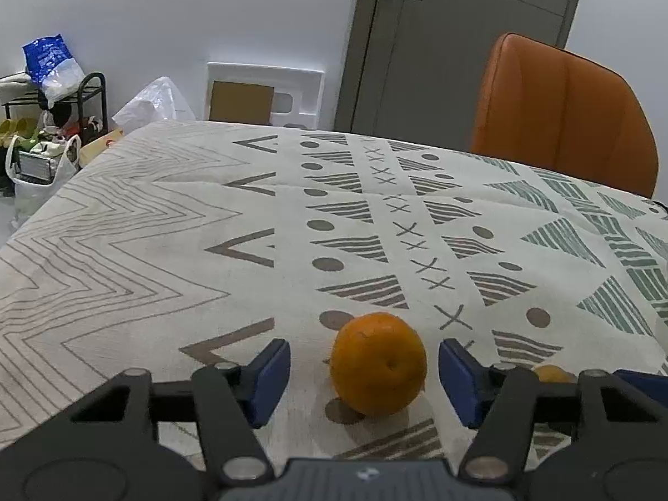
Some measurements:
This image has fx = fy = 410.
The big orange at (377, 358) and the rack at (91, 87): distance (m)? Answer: 1.768 metres
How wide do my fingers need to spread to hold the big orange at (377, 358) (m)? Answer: 0.040 metres
